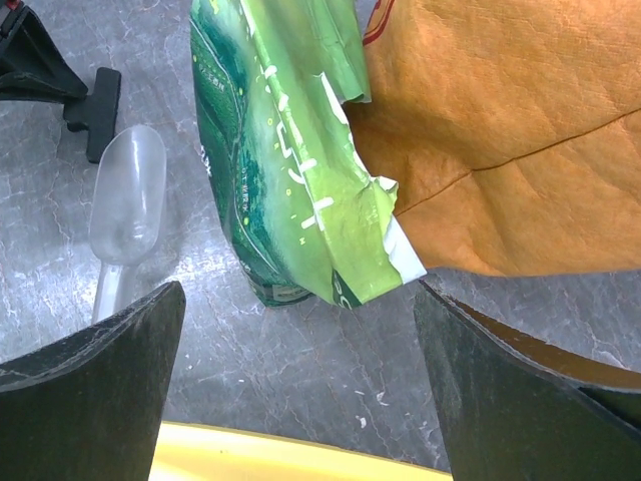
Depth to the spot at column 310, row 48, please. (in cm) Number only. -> 23.2
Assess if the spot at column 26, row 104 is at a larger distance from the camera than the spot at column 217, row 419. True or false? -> True.
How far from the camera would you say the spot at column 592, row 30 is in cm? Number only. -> 18.7
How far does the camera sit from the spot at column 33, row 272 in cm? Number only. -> 36.9
